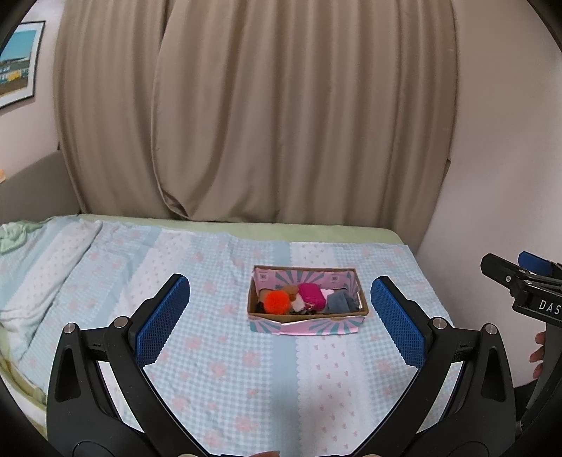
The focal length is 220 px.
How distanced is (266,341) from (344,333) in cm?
22.4

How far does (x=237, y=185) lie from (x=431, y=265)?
3.359 ft

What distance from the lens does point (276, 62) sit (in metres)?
0.690

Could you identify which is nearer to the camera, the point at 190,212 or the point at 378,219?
the point at 190,212

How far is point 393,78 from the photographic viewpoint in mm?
712

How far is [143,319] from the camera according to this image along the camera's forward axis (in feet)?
0.220

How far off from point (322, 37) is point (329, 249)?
0.882 m

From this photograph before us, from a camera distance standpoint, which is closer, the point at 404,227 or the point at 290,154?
the point at 290,154

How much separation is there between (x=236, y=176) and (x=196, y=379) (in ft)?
2.517

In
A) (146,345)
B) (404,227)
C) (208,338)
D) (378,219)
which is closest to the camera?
(146,345)

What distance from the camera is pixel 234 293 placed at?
25.79 inches

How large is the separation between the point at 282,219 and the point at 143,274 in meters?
0.691

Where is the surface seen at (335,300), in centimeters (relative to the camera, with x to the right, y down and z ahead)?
(15.2, 23.6, 56.4)

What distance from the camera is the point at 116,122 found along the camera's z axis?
2.411 feet

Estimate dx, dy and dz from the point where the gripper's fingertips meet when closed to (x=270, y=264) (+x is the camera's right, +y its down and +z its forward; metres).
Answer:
(-0.037, 0.141, 0.652)

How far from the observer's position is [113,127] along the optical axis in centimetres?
74.2

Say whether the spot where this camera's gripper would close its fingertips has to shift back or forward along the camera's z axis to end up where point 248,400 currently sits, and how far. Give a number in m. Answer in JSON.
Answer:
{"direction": "forward", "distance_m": 0.238}

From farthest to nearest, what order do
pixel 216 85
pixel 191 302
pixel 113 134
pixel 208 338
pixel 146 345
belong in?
pixel 113 134 > pixel 216 85 > pixel 191 302 > pixel 208 338 > pixel 146 345

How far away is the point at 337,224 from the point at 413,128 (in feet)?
1.992

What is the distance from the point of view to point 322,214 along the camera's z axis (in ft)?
3.457

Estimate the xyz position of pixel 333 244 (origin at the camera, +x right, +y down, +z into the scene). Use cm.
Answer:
(21.8, 11.9, 88.3)

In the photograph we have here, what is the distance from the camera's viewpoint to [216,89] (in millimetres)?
695

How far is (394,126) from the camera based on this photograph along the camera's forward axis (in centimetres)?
84.1

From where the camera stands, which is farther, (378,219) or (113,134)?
(378,219)

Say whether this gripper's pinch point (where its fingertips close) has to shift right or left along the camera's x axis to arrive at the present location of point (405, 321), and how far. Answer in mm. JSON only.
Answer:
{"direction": "right", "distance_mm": 52}

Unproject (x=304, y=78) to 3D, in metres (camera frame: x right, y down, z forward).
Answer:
(0.090, -0.546, 0.732)

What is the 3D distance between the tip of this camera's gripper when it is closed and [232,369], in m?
0.485
